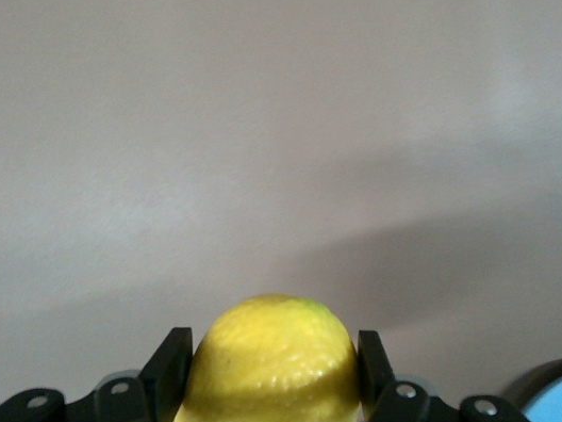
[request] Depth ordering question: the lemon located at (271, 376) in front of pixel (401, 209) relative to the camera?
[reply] yes
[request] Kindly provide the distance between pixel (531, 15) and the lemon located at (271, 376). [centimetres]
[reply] Roughly 34.6 centimetres.
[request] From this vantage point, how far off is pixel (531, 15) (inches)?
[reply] I'd say 12.3 inches.
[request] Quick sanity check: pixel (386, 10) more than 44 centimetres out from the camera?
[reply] no
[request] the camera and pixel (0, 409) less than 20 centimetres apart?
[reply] yes
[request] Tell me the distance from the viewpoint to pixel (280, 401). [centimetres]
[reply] About 11.7 centimetres.
